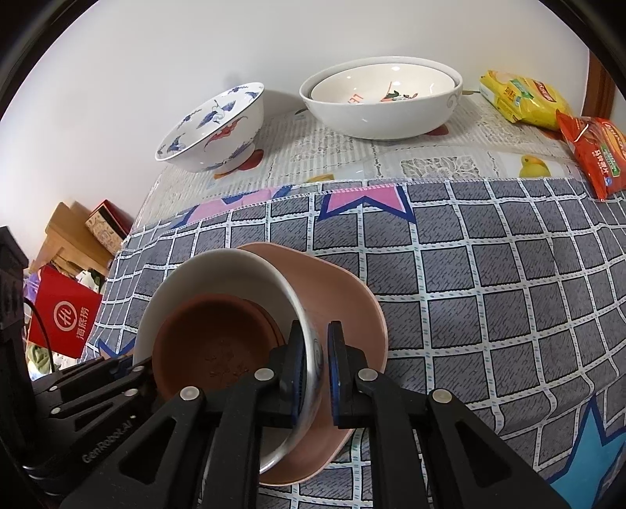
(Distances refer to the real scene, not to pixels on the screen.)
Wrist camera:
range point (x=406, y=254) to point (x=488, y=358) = 9.7 cm
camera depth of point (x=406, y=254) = 17.1 cm
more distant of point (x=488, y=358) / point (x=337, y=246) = point (x=337, y=246)
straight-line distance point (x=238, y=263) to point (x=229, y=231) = 11.2 cm
